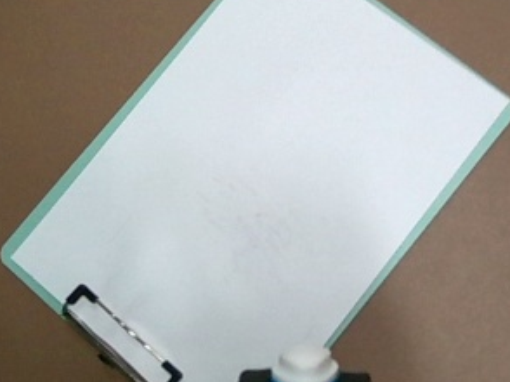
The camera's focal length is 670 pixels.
* **Euclidean distance the clipboard at (266, 177) to the blue marker at (304, 375):** 32.0 centimeters.
* **the clipboard width across:** 30.5 centimeters.
* **depth at the blue marker:** 14.9 centimeters.
